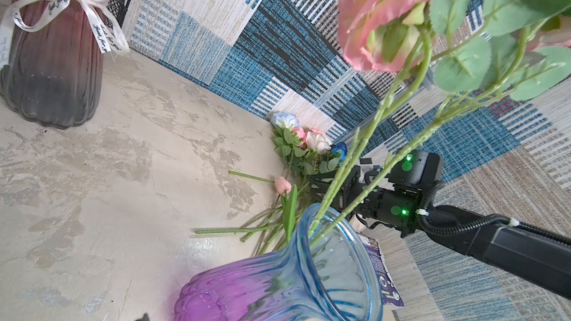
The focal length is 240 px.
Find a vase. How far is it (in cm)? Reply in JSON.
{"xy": [247, 300], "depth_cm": 22.6}
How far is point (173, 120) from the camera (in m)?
0.478
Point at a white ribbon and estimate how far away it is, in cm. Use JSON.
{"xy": [111, 41], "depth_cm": 25.4}
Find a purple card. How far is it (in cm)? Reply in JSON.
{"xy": [390, 295], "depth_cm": 68.0}
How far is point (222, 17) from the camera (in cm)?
52.7
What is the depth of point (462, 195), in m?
0.663
